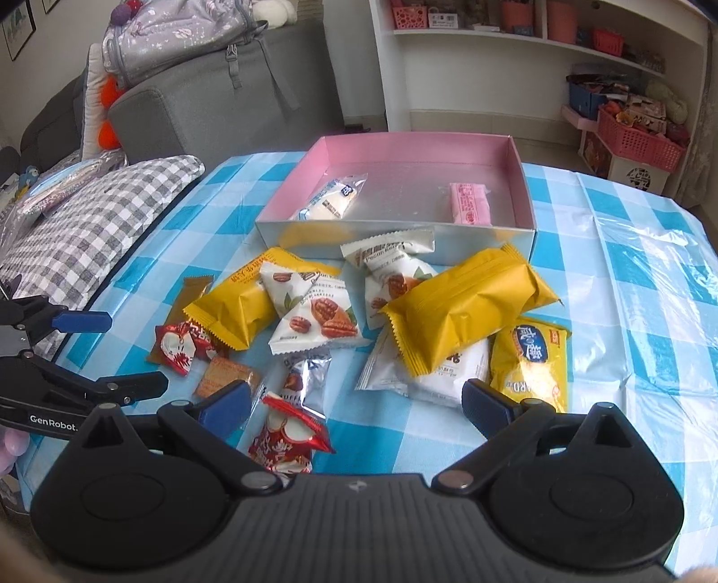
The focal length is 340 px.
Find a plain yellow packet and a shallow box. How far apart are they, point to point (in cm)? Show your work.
Plain yellow packet: pixel (457, 308), depth ~ 18.7 cm
Shallow box: pixel (409, 168), depth ~ 40.1 cm
Offset in the image plane ~ 17.7 cm
Depth offset = 40.1 - 18.7 = 21.4 cm
Total distance = sqrt(offset in the image plane**2 + depth offset**2) = sqrt(17.7**2 + 21.4**2) = 27.8 cm
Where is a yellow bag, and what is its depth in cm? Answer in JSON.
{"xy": [529, 365], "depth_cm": 18.4}
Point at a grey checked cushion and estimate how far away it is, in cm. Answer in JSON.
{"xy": [80, 258], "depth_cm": 32.5}
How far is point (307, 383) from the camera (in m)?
0.222
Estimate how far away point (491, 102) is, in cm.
103.8
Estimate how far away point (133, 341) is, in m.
0.290
